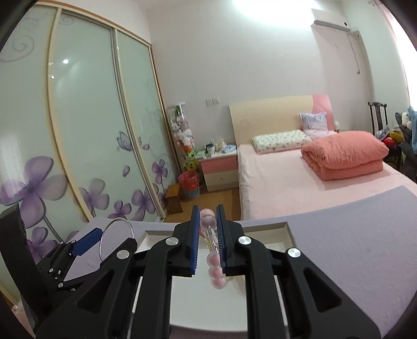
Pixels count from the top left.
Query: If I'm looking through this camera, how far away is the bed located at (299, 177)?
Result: approx. 105.0 centimetres
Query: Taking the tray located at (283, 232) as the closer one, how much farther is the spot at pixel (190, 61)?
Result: approx. 157.8 centimetres
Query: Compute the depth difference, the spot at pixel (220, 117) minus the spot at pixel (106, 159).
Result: approx. 101.2 centimetres
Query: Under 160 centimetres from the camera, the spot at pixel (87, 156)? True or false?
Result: true
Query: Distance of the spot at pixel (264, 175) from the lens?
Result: approx. 121.4 centimetres
